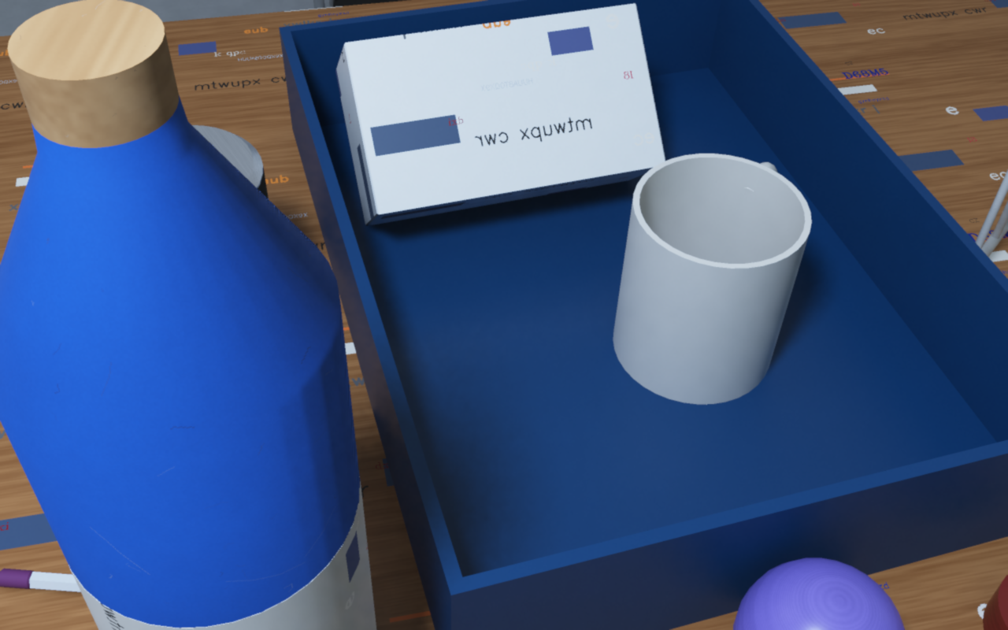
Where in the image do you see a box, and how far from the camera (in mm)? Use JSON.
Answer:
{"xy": [498, 112], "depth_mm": 603}

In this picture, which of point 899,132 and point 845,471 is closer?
point 845,471

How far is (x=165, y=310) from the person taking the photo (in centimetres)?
23.6

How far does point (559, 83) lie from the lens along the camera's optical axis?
2.005 feet

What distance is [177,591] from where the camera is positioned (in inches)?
11.24

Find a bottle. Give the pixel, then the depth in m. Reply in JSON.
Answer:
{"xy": [172, 354], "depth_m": 0.239}

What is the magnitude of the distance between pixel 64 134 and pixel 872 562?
0.396m

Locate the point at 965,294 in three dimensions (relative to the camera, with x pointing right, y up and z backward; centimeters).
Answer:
(23.1, 1.0, -54.8)

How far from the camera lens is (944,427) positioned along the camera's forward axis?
1.814 ft

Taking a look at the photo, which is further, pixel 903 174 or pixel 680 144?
pixel 680 144

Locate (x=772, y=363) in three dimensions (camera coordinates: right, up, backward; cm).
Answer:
(14.2, -2.6, -58.0)

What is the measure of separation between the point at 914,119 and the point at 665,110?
170mm

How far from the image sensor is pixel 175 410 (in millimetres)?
243

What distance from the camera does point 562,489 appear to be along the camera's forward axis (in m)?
0.519

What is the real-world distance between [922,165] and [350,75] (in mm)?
375

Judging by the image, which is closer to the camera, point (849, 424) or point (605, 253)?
point (849, 424)

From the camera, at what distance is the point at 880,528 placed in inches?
18.30

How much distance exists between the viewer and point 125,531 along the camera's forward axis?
26.6cm

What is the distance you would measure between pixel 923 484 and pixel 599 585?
0.461ft
